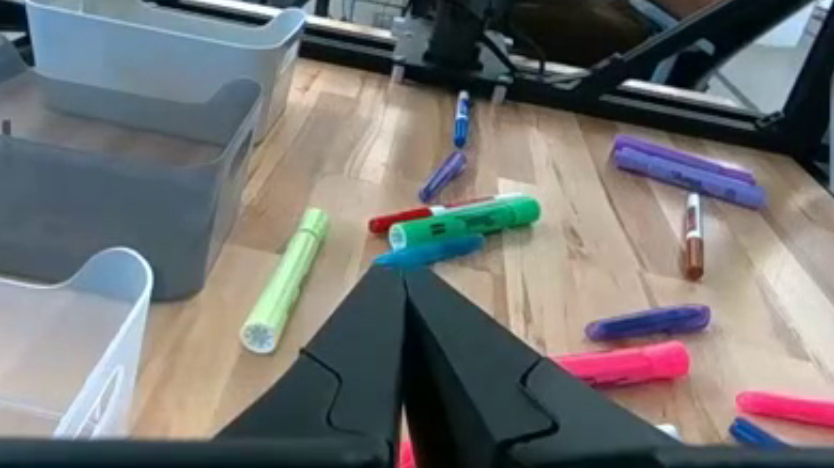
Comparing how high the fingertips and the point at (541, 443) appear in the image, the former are higher.
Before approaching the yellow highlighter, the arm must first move 0.048 m left and 0.114 m down.
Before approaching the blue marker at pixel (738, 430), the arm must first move 0.175 m right and 0.166 m down.
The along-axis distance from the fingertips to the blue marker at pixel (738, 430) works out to 0.171 m.
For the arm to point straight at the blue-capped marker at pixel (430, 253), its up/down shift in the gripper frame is 0.126 m down.
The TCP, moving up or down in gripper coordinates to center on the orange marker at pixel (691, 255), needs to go 0.148 m down.
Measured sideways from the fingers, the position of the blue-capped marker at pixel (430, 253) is 0.039 m right.
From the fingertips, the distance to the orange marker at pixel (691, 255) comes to 0.420 m.
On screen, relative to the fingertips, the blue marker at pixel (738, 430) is lower.
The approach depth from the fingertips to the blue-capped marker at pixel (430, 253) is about 0.283 m.
